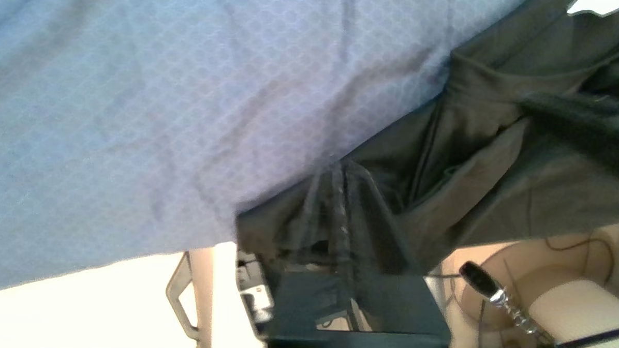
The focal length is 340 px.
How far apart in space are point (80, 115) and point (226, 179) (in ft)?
0.280

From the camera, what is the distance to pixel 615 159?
0.144 metres

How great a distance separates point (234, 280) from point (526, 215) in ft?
1.674

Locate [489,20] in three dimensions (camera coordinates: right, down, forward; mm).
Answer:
(114, -97, 212)

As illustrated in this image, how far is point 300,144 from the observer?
0.215 metres

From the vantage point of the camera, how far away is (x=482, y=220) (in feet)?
0.829

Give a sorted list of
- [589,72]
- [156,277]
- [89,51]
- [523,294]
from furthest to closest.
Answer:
[523,294] > [156,277] > [589,72] > [89,51]

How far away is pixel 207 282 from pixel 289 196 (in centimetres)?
47.0

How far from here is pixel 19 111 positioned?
17.1 cm

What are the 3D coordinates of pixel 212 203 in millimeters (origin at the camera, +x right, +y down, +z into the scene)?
(-64, 20, 225)

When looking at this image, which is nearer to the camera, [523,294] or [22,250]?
[22,250]

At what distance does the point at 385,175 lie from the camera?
8.57 inches

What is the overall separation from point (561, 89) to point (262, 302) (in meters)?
0.648

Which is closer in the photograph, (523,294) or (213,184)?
(213,184)

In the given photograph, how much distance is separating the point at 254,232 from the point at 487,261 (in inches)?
42.89

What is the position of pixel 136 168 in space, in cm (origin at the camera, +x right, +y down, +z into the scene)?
(-10.2, -0.3, 19.9)

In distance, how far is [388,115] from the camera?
8.75 inches

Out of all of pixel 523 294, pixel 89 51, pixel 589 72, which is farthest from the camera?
pixel 523 294

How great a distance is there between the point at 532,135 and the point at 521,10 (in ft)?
0.264

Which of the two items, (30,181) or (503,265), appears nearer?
(30,181)

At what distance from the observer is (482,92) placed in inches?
7.87

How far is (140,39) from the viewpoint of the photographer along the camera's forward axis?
0.566 feet

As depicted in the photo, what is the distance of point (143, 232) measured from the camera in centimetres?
22.8
